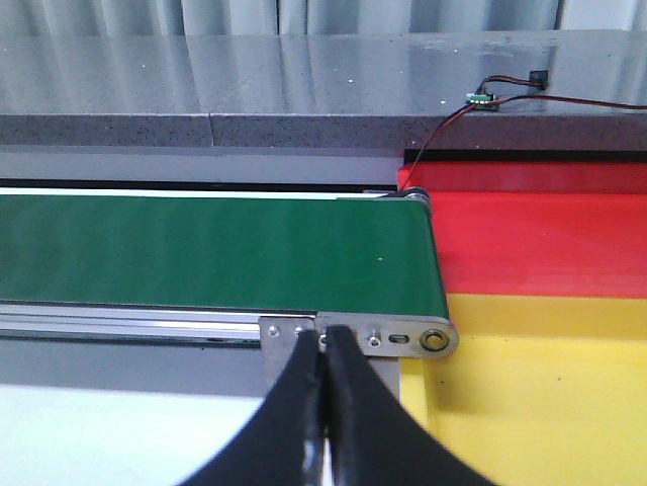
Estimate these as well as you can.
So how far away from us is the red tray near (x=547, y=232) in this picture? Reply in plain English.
It's about 49.1 cm away.

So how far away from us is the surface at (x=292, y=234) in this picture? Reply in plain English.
It's about 37.1 cm away.

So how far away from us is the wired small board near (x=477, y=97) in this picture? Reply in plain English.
It's about 53.9 cm away.

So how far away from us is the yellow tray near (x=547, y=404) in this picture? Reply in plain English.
It's about 31.0 cm away.

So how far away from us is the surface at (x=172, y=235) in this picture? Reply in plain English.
It's about 37.5 cm away.

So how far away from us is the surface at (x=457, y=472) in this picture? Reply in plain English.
It's about 6.2 cm away.

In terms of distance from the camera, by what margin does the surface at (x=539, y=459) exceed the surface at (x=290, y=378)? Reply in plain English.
By about 18.9 cm.

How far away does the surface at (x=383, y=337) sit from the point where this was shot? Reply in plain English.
Somewhere near 28.5 cm.

